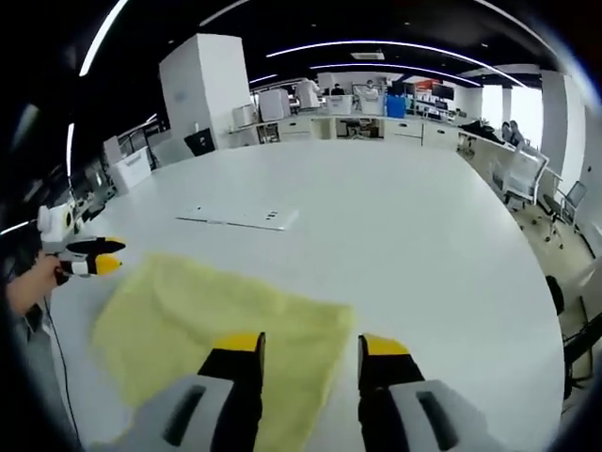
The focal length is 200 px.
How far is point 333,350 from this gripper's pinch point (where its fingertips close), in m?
0.042

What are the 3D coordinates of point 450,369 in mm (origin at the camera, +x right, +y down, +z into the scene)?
(125, 113, 115)

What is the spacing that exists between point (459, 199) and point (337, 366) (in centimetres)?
39.2

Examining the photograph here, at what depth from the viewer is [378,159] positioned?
0.509m

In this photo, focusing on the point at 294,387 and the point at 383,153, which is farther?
the point at 383,153

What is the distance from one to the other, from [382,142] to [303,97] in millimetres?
3530

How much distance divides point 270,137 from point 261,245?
3120mm

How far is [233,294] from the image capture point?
0.683 feet

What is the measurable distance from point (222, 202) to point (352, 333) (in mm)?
373

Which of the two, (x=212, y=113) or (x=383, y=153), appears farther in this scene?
(x=212, y=113)

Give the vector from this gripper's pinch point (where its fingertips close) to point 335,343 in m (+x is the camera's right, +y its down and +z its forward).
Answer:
(0.011, 0.031, 0.026)

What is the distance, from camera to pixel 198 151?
6.598 feet

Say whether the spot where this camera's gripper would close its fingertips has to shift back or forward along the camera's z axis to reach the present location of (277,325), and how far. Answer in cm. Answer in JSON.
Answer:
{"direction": "forward", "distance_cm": 4.7}

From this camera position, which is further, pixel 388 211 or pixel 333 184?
pixel 333 184

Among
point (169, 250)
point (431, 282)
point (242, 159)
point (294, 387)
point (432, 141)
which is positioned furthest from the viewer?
point (432, 141)

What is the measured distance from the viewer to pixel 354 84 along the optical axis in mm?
4735

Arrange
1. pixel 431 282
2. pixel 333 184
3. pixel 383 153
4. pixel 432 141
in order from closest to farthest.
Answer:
1. pixel 431 282
2. pixel 333 184
3. pixel 383 153
4. pixel 432 141

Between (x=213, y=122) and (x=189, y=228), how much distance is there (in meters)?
2.457

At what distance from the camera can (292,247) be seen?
10.47 inches

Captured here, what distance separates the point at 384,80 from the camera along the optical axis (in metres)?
4.359

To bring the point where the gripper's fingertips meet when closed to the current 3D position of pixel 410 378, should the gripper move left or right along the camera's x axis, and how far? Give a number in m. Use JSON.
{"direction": "right", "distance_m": 0.029}

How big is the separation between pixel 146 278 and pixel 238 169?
463mm

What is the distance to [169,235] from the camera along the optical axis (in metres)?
0.335

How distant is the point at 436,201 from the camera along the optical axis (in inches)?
12.55

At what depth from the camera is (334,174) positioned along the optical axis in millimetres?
445

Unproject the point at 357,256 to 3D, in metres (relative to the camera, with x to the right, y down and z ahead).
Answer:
(0.060, 0.018, 0.238)

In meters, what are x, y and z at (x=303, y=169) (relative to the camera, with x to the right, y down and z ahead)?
(-0.016, -0.189, 0.492)
